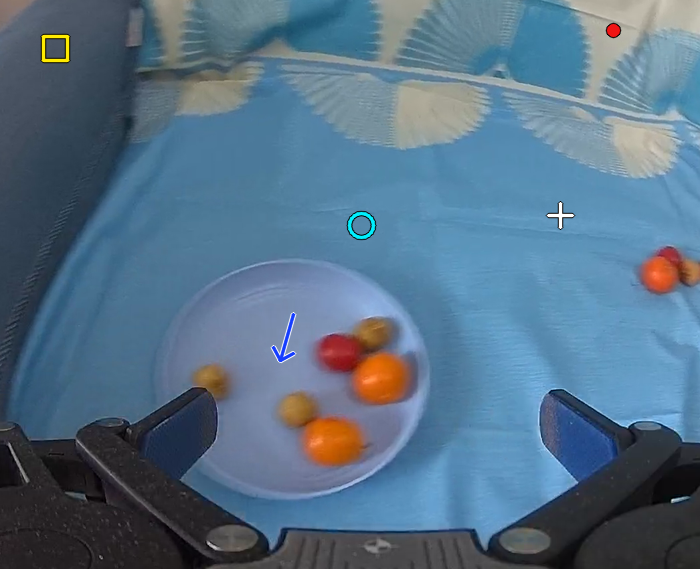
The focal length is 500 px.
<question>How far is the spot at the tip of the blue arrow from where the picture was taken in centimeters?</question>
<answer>Around 38.3 cm.</answer>
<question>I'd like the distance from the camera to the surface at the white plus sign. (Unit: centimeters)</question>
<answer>Its depth is about 50.1 cm.</answer>
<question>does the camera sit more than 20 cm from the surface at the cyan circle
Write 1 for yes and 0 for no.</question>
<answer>1</answer>
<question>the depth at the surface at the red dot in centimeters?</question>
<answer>56.1 cm or so.</answer>
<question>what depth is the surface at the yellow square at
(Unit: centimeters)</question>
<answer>The depth is 42.2 cm.</answer>
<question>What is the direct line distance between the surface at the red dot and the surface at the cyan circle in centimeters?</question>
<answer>Around 47.1 cm, point to point.</answer>
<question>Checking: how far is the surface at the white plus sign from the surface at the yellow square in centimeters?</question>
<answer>The distance is about 58.0 cm.</answer>
